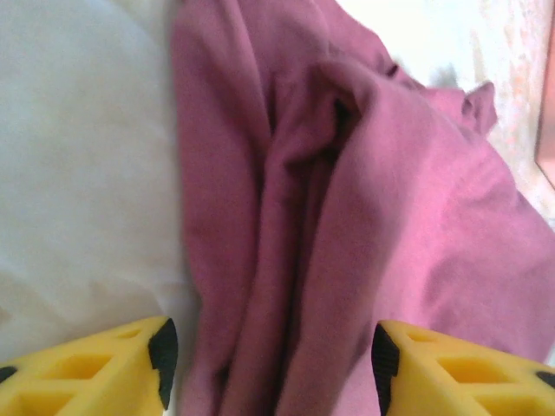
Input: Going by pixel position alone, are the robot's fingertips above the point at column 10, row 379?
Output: Yes.
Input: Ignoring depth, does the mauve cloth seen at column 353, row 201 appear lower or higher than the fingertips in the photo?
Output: In the photo, the mauve cloth seen at column 353, row 201 appears higher than the fingertips.
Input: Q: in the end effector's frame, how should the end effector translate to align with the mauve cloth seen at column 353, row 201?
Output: Adjust 0.8 in right and 1.4 in up.
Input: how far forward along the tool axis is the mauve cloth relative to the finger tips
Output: The mauve cloth is 0.4 in ahead.
